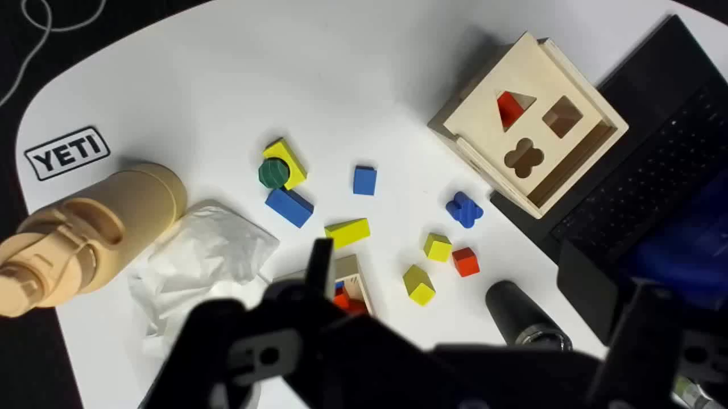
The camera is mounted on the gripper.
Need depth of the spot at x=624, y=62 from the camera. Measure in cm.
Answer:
56.2cm
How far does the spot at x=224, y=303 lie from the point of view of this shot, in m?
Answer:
0.108m
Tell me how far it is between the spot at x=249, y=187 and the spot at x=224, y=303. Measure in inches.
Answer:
19.0in
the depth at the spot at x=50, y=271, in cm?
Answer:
34.0cm
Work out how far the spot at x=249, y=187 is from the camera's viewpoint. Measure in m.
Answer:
0.572m
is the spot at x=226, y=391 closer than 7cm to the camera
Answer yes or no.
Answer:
no
